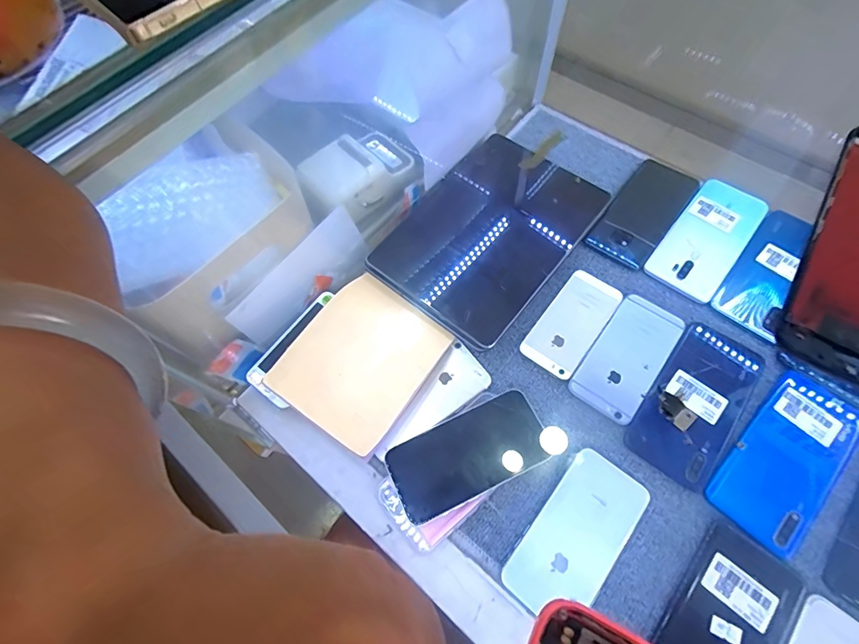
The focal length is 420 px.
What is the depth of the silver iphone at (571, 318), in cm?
44.3
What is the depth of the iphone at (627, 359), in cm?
42.4
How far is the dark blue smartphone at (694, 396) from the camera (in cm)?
40.1
